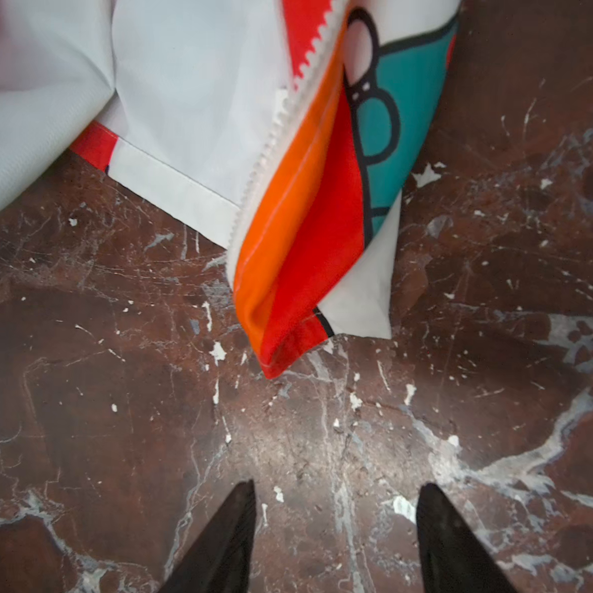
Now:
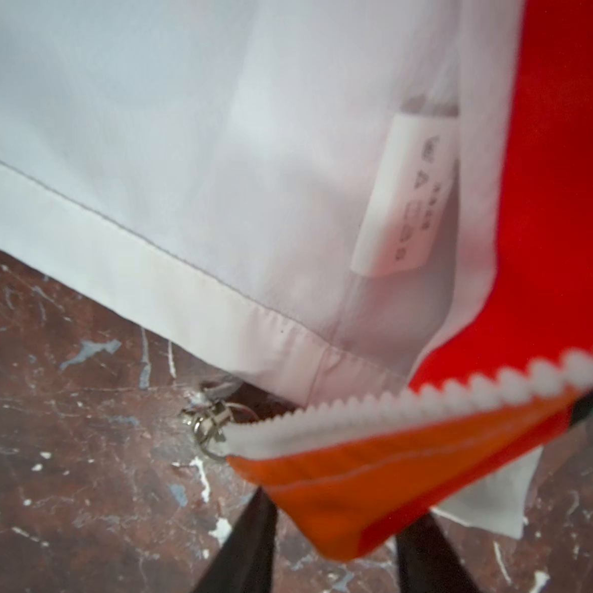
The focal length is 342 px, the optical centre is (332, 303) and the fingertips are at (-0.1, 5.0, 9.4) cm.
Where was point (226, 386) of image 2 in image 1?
[223, 257]
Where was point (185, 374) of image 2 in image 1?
[204, 251]
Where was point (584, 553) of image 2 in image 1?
[437, 370]
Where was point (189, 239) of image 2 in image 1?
[209, 175]
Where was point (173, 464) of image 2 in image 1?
[193, 306]
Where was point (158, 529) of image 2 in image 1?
[182, 350]
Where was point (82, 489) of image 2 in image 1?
[146, 323]
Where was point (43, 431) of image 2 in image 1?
[131, 287]
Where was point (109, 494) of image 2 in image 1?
[159, 327]
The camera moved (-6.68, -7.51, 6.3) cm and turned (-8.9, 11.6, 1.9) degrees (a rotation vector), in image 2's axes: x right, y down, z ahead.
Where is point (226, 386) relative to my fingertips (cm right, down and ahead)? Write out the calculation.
Match in image 1: (223, 257)
Lens distortion: small
Corrected for the turn = (223, 257) rotated by (8.9, -11.6, -1.9) degrees = (132, 199)
Shift in y = 199 - 386 = -187 px
Pixels from centre = 199 - 303 = -104 px
Depth = (focal length * move down - pixels from centre * move ahead) / shift = (342 * (-7.51) - (-104) * 6.3) / (-187) = (-2568.42 - (-655.2)) / (-187) = -1913.22 / (-187) = 10.2 cm
Right of the camera ≈ -3.2 cm
Down from the camera ≈ 2.3 cm
Offset = (right, down, depth) - fingertips = (-3.2, 2.3, 10.2) - (-0.1, 5.0, 9.4) = (-3.1, -2.7, 0.8) cm
Would the fingertips close on that exact spot? no
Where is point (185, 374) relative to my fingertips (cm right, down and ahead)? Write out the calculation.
Match in image 1: (204, 251)
Lens distortion: small
Corrected for the turn = (204, 251) rotated by (8.9, -11.6, -1.9) degrees = (107, 192)
Shift in y = 192 - 374 = -182 px
Pixels from centre = 192 - 303 = -111 px
Depth = (focal length * move down - pixels from centre * move ahead) / shift = (342 * (-7.51) - (-111) * 6.3) / (-182) = (-2568.42 - (-699.3)) / (-182) = -1869.12 / (-182) = 10.3 cm
Right of the camera = (x - centre x) * depth / focal length = (185 - 332) * 10.3 / 342 = -4.4 cm
Down from the camera = (y - centre y) * depth / focal length = (374 - 303) * 10.3 / 342 = 2.1 cm
Offset = (right, down, depth) - fingertips = (-4.4, 2.1, 10.3) - (-0.1, 5.0, 9.4) = (-4.3, -2.9, 0.9) cm
Would the fingertips close on that exact spot? no
